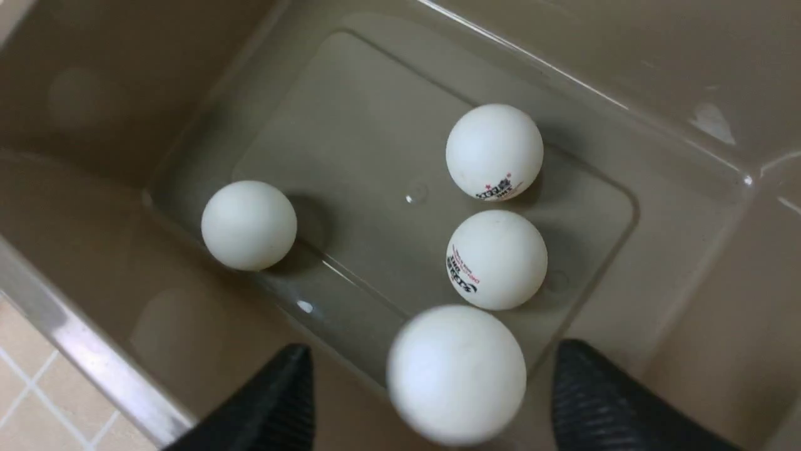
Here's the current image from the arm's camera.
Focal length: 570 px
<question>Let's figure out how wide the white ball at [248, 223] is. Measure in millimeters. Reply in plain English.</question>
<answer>The span of the white ball at [248, 223] from edge to edge is 39 mm.</answer>
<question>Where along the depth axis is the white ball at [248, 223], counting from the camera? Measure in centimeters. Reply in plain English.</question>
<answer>The camera sees the white ball at [248, 223] at a depth of 23 cm.</answer>
